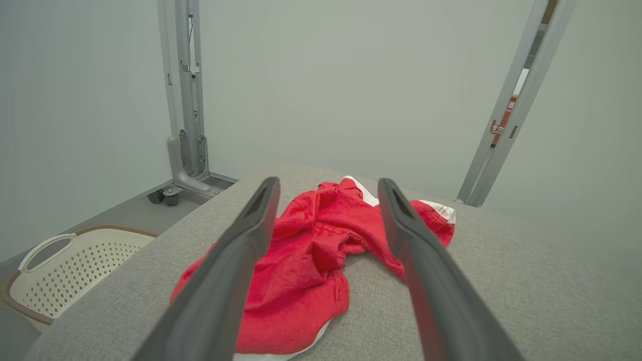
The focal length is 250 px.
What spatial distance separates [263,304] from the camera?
0.704 feet

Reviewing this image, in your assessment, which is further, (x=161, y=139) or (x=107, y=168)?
(x=161, y=139)

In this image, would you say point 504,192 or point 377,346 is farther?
point 504,192

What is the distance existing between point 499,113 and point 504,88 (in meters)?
0.07

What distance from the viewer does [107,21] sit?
1.966 ft

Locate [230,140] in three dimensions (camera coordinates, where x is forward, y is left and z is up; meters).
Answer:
(0.977, 0.361, 0.129)

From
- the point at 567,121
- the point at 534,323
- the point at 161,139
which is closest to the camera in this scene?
the point at 534,323

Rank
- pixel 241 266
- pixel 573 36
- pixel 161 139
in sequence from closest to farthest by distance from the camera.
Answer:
pixel 241 266 → pixel 573 36 → pixel 161 139

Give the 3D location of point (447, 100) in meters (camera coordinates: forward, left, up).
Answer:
(0.700, -0.365, 0.211)

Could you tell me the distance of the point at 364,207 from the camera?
33.4cm

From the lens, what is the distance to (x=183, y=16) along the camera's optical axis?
2.546ft

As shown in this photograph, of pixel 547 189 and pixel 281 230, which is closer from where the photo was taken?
pixel 281 230

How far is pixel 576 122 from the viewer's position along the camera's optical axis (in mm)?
616

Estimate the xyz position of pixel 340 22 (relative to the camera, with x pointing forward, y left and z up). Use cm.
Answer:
(70.4, -5.7, 43.7)

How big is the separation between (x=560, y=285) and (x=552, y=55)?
22.99 inches

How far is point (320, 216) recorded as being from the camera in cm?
32.3

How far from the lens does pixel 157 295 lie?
247 mm

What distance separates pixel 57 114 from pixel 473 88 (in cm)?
107.3

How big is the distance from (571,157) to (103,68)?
51.12 inches

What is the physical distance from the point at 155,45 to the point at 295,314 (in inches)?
35.02

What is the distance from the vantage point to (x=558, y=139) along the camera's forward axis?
0.64 m

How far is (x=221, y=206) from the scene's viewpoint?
401mm

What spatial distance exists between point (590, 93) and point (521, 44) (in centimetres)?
21.5
